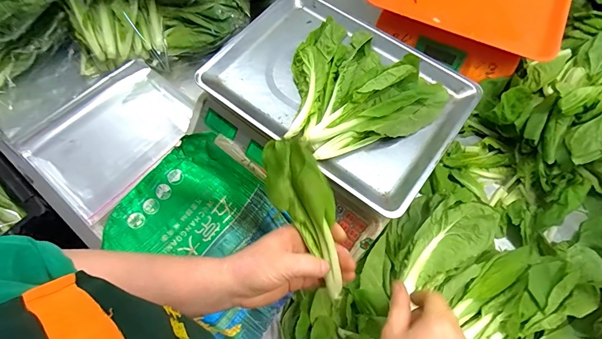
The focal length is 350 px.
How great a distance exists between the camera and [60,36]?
602mm

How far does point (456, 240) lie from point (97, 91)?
60.9cm

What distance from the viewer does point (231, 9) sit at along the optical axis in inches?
23.43

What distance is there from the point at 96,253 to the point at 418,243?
0.38 metres

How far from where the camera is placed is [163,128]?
22.71 inches

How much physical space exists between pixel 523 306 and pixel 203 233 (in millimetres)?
427

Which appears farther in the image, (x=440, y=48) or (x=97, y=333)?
(x=440, y=48)

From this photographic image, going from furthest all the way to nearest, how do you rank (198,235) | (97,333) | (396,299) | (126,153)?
(126,153), (198,235), (396,299), (97,333)

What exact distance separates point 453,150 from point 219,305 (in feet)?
1.36

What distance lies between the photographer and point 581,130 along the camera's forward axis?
1.555ft

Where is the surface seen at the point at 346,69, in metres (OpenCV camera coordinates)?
(0.062, -0.137, 0.476)

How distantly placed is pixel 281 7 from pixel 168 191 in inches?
13.21

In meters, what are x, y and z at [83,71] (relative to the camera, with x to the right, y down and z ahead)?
(-0.387, -0.174, 0.614)

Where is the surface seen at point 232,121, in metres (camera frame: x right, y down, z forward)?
(-0.098, -0.069, 0.499)

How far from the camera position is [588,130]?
0.47m

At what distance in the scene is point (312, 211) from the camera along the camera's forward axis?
342 mm

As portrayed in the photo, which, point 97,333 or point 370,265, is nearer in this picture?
point 97,333

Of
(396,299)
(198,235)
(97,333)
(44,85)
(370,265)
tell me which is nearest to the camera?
(97,333)

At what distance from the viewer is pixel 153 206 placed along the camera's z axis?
0.52 meters

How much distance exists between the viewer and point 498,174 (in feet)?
1.81

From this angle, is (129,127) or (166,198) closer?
(166,198)

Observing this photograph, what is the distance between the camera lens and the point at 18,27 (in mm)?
537

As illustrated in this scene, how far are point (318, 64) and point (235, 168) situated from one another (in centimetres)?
19.2
